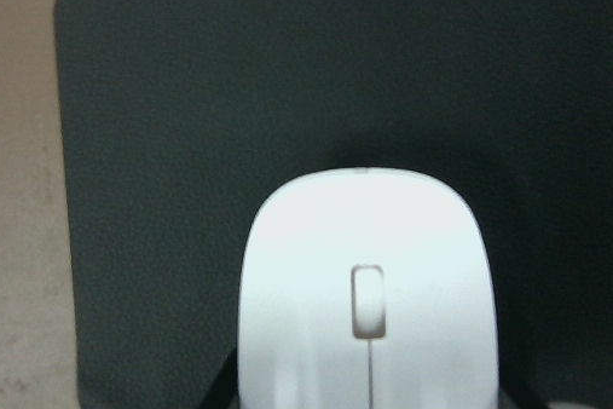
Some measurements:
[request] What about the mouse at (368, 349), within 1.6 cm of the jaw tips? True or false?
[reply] False
